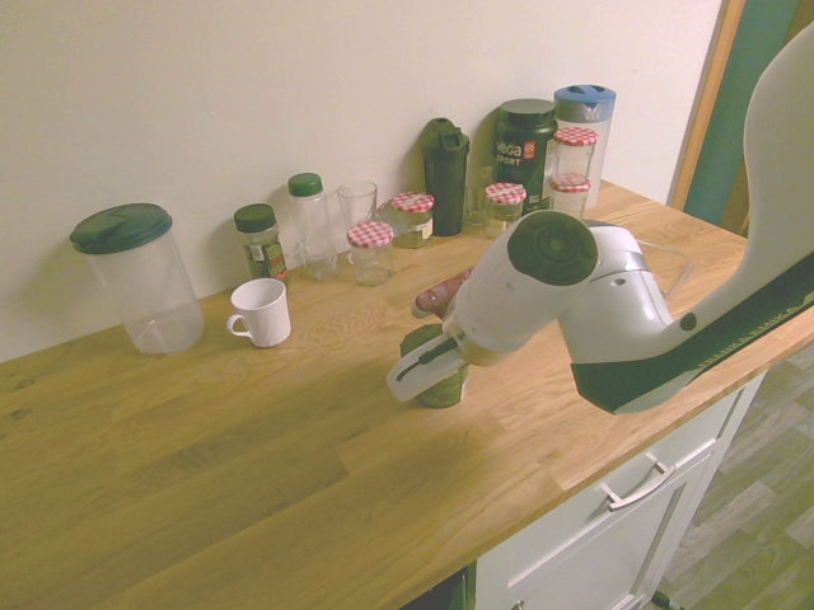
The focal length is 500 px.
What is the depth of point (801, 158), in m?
0.289
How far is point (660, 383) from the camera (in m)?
0.400
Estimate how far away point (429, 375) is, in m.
0.511
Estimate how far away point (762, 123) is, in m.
0.305
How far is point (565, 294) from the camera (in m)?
0.395
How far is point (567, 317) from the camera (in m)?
0.459
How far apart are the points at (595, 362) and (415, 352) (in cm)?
17.7
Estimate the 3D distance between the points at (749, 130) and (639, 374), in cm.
19.0
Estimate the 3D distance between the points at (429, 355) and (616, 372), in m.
0.174
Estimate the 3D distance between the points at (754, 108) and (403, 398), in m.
0.394
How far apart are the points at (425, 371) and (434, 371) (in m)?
0.009
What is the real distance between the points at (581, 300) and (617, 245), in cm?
5.6
